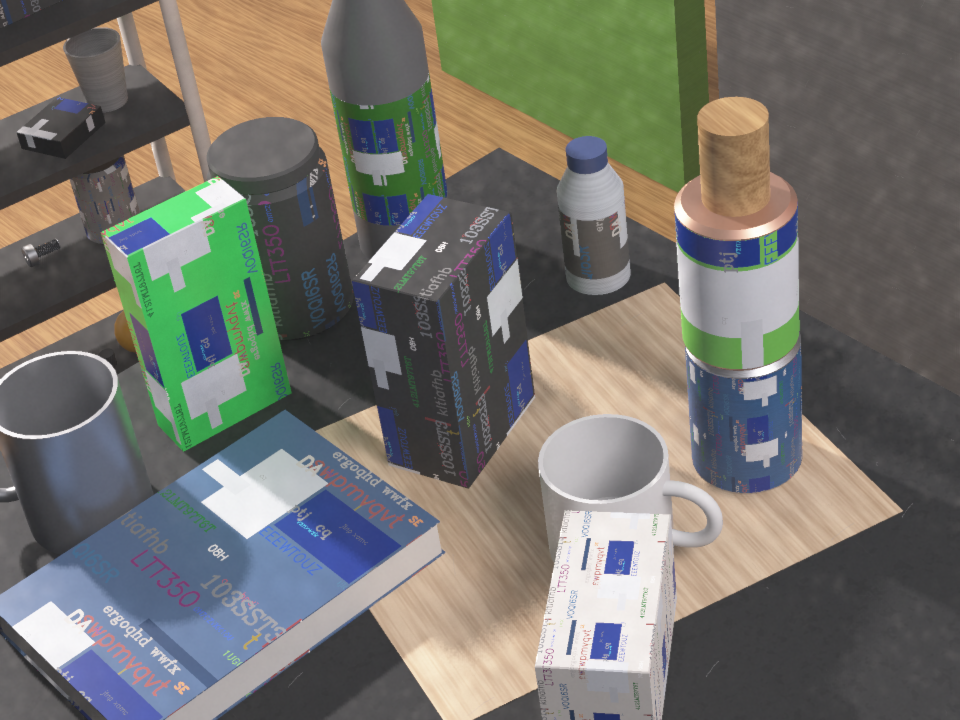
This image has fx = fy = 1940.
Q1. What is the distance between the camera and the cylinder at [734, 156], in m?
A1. 1.13 m

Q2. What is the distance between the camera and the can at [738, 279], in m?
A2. 1.16 m

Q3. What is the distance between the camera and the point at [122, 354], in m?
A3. 2.81 m

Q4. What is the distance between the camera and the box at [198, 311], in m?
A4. 1.33 m

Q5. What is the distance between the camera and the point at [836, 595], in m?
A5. 1.21 m

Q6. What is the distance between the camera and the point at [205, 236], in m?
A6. 1.30 m

